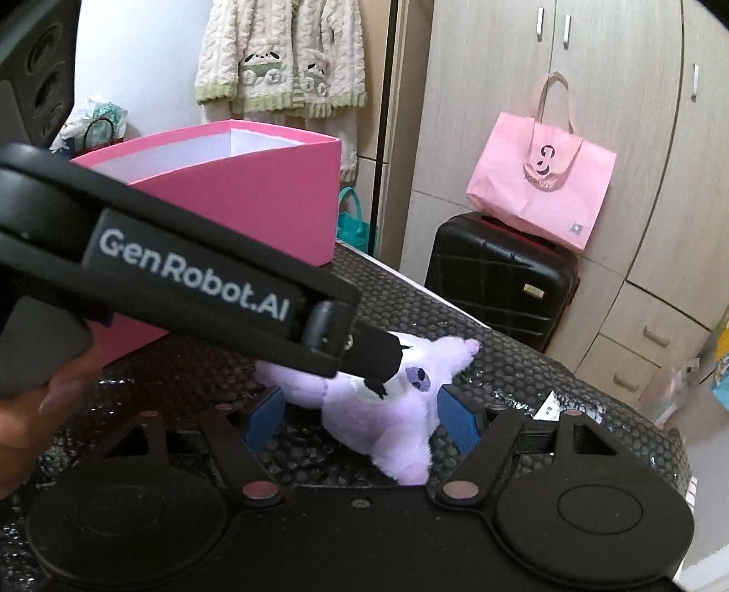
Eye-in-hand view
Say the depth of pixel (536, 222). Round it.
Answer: Around 26 inches.
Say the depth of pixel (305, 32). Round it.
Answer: Around 30 inches.
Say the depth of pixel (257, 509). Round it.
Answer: Around 2 inches.
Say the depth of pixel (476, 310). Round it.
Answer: Around 31 inches.
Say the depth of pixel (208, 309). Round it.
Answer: Around 2 inches.
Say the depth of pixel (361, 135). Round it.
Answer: Around 45 inches.
